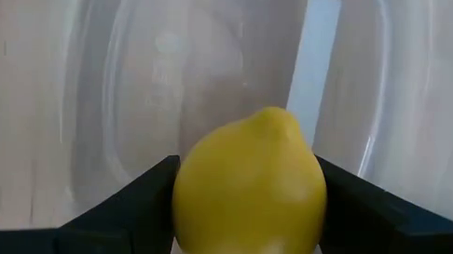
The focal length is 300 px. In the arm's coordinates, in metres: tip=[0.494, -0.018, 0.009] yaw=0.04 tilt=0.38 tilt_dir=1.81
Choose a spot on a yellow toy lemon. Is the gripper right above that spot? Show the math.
Yellow toy lemon: at (250, 193)
Where the gripper would land: (245, 168)
Offset right in the image ~ 0.001 m
Offset up in the image ~ -0.001 m
Image right, in the arm's axes = (cos(yaw), sin(yaw)) = (cos(0.04), sin(0.04)) = (0.999, 0.040)
Image up, in the arm's axes = (-sin(yaw), cos(yaw)) = (-0.040, 0.999)
Move = offset right * image right + offset up * image up = 0.001 * (0.999, 0.040) + (-0.001) * (-0.040, 0.999) = (0.001, -0.001) m
New position = tip + move = (0.494, -0.018) + (0.001, -0.001) = (0.495, -0.019) m
Distance to move = sqrt(0.001**2 + (-0.001)**2) = 0.001 m
Lined up (within 0.02 m)? 0.001 < 0.02, so yes
